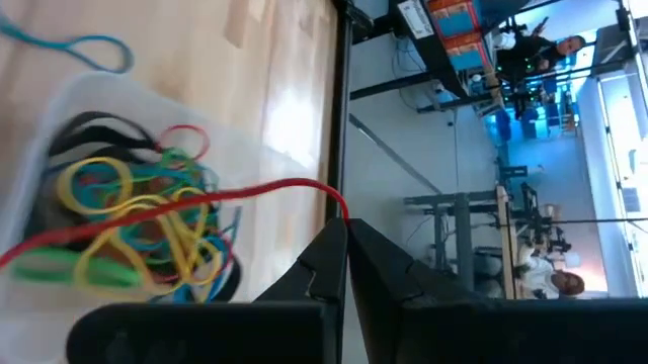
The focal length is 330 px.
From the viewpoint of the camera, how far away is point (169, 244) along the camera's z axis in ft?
0.720

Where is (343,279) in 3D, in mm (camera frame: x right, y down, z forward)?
(5, 20, 68)

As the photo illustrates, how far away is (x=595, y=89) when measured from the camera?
389.8 cm

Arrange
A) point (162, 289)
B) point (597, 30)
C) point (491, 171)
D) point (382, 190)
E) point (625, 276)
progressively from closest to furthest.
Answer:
point (162, 289) → point (382, 190) → point (597, 30) → point (625, 276) → point (491, 171)

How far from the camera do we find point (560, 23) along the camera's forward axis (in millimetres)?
3508

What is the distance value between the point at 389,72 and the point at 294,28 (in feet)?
8.847

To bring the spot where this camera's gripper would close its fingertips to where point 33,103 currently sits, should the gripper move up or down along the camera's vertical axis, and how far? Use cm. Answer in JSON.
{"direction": "up", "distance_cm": 6.8}

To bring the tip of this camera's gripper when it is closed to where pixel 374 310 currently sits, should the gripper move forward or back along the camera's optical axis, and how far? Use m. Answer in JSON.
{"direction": "back", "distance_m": 0.031}

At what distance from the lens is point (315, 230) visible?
0.445m

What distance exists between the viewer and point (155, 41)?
0.276 m

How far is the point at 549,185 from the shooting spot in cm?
411.7

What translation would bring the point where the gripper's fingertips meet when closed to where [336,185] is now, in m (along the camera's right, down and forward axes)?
(0.011, -0.013, 0.362)

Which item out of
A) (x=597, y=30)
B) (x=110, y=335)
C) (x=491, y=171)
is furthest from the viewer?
(x=491, y=171)

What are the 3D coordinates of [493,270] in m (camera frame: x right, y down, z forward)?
(1.608, 0.829, 3.050)

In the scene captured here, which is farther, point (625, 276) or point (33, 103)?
point (625, 276)

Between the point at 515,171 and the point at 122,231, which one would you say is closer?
the point at 122,231

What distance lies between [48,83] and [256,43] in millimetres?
220

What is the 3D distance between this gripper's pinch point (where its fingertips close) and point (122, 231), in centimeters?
15.5

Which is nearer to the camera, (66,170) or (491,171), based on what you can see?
(66,170)

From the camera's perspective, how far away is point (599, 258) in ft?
12.377

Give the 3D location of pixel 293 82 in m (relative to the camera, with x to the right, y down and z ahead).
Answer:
(-0.037, -0.131, 0.433)

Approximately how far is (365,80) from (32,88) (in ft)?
8.003

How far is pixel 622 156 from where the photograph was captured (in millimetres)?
3755

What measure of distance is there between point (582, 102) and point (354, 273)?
510.4 centimetres

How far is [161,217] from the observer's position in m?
0.213

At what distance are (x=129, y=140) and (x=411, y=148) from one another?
3.219m

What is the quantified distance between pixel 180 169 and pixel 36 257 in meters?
0.096
